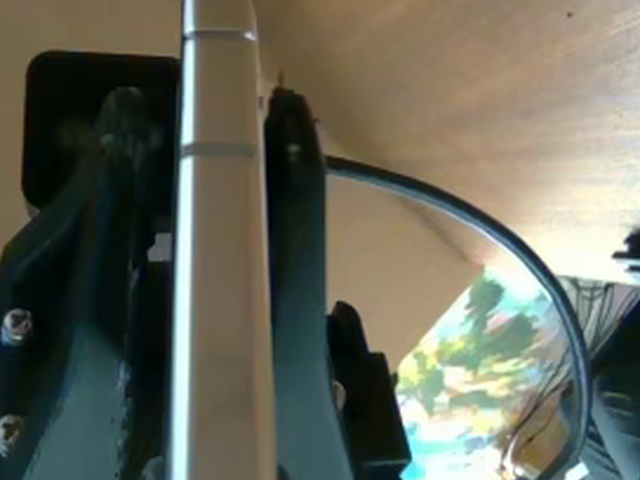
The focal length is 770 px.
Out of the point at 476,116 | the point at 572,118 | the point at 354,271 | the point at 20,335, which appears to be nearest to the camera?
the point at 20,335

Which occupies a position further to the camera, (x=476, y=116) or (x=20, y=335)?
(x=476, y=116)

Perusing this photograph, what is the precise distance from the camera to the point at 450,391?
2.998 m

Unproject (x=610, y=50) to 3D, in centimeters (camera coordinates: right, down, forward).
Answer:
(13.9, -9.2, 38.3)

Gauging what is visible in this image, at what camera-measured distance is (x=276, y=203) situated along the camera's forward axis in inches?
4.03

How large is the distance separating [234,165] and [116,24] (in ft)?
2.558

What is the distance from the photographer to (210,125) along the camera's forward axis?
8.8cm

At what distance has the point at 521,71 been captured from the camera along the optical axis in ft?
1.498

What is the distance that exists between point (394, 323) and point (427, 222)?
0.122m

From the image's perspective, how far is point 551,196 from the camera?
1.894 ft

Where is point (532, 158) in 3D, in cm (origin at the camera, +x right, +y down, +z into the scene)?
(14.5, -5.6, 54.5)

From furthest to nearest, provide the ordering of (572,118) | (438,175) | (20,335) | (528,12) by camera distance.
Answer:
(438,175)
(572,118)
(528,12)
(20,335)

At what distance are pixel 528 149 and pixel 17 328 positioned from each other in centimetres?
45.6

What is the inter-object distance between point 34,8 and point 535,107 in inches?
21.79

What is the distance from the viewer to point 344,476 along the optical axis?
0.128 m

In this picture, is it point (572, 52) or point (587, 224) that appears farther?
point (587, 224)

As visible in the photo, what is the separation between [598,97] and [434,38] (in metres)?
0.115

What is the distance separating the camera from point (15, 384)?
13.3 centimetres

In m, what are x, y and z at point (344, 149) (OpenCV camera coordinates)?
(0.025, -0.102, 0.863)

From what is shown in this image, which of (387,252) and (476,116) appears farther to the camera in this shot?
(387,252)

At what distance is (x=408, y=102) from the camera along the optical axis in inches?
24.38

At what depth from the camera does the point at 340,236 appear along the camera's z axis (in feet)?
2.909
